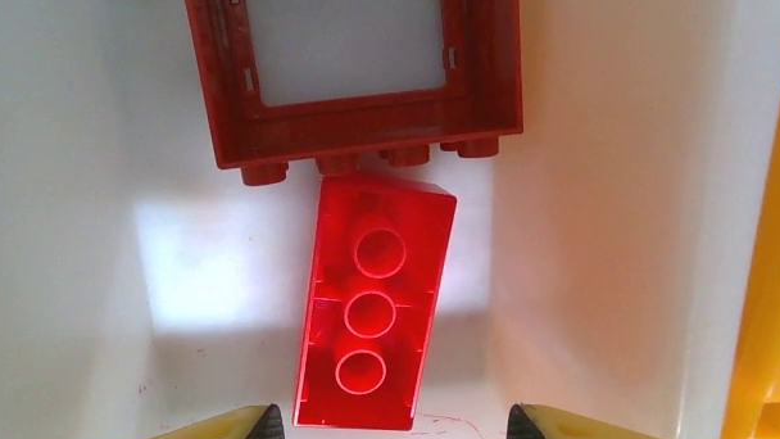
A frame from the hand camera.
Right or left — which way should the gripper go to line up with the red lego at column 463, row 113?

right

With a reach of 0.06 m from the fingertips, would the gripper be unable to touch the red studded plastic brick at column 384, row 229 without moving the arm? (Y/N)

N

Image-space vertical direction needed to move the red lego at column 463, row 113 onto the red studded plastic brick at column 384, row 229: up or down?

down

